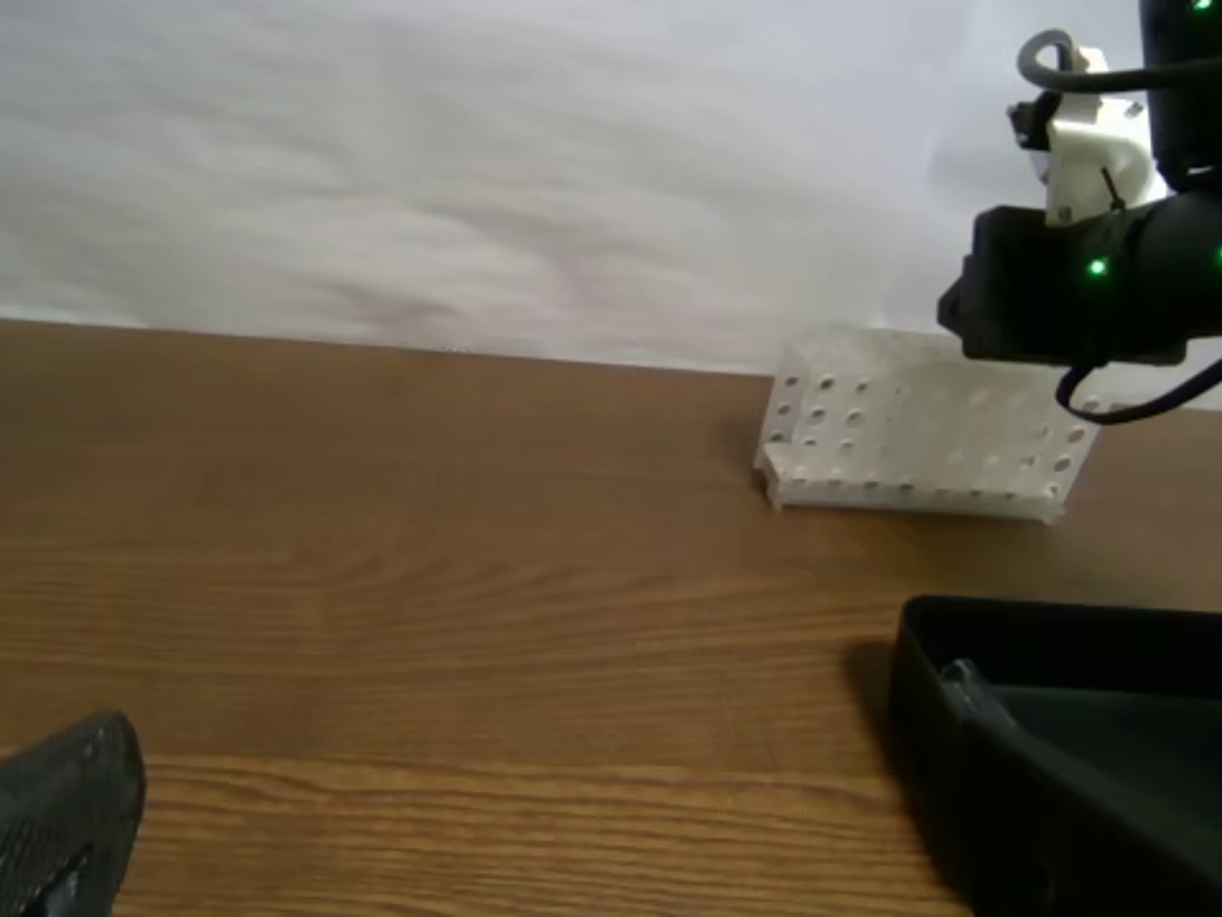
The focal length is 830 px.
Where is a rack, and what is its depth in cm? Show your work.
Position in the image: (925, 447)
Endpoints: (765, 415), (1095, 433)
Apparent size = √((1095 - 765)² + (433 - 415)²) = 330 px
Real size ≈ 18.7 cm
Distance = focal length × real size / apparent size = 830 × 18.7 / 330 = 47.0 cm
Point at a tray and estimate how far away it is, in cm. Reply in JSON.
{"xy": [1129, 739], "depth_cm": 34.0}
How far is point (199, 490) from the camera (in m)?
0.443
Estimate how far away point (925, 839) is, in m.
0.295
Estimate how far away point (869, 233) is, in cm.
59.2
